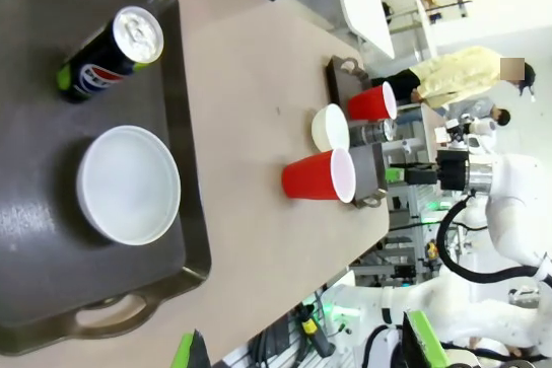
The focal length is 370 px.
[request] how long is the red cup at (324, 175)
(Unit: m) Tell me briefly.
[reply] I'd put the red cup at (324, 175) at 0.134 meters.
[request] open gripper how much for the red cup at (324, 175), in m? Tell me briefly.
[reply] Probably around 0.079 meters.
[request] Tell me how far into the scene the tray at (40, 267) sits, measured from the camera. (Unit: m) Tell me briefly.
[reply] Its depth is about 0.292 meters.
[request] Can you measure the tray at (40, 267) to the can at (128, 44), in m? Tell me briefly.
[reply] Straight line: 0.219 meters.
